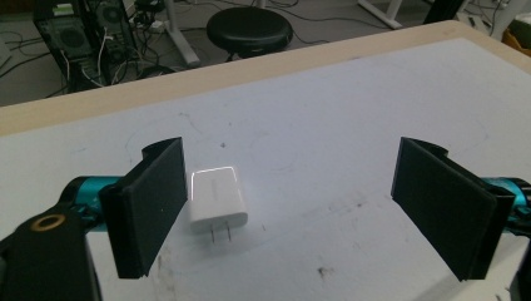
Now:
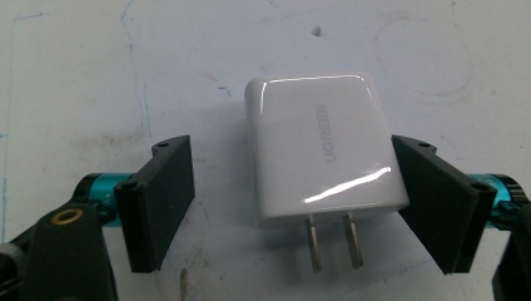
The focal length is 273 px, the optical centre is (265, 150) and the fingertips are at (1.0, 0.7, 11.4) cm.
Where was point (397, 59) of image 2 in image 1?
[260, 154]
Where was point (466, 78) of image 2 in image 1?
[293, 160]
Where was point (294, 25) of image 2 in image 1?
[212, 143]
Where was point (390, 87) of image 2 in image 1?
[256, 167]
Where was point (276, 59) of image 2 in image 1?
[202, 160]
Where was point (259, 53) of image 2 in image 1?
[194, 158]
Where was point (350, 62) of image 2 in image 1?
[238, 158]
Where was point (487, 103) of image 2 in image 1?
[301, 171]
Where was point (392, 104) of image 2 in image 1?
[256, 175]
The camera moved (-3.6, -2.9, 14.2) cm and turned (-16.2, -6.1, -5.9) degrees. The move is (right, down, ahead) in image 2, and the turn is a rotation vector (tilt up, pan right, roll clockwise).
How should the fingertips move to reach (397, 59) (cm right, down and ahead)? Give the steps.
Same point in image 1: (260, 154)
Lens distortion: small
Corrected for the turn = (260, 154) rotated by (16.2, 6.1, 5.9) degrees = (293, 76)
Shift in x = 293 - 397 = -104 px
Pixels from centre = 293 - 265 = 28 px
Depth = (focal length * move right - pixels from centre * move ahead) / shift = (273 * (-3.6) - 28 * 14.2) / (-104) = (-982.8 - 397.6) / (-104) = -1380.4 / (-104) = 13.3 cm
Right of the camera = (x - centre x) * depth / focal length = (397 - 265) * 13.3 / 273 = 6.4 cm
Down from the camera = (y - centre y) * depth / focal length = (59 - 150) * 13.3 / 273 = -4.4 cm
Offset = (right, down, depth) - fingertips = (6.4, -4.4, 13.3) - (1.0, 0.7, 11.4) = (5.4, -5.1, 1.9) cm
If I closed now, would that point be between the fingertips? no
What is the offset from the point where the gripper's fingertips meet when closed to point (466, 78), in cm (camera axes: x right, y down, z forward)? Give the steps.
Same point in image 1: (293, 160)
Lens distortion: small
Corrected for the turn = (293, 160) rotated by (16.2, 6.1, 5.9) degrees = (327, 86)
Shift in x = 327 - 466 = -139 px
Pixels from centre = 327 - 265 = 62 px
Depth = (focal length * move right - pixels from centre * move ahead) / shift = (273 * (-3.6) - 62 * 14.2) / (-139) = (-982.8 - 880.4) / (-139) = -1863.2 / (-139) = 13.4 cm
Right of the camera = (x - centre x) * depth / focal length = (466 - 265) * 13.4 / 273 = 9.9 cm
Down from the camera = (y - centre y) * depth / focal length = (78 - 150) * 13.4 / 273 = -3.5 cm
Offset = (right, down, depth) - fingertips = (9.9, -3.5, 13.4) - (1.0, 0.7, 11.4) = (8.9, -4.2, 2.0) cm
If I closed now, would that point be between the fingertips? no
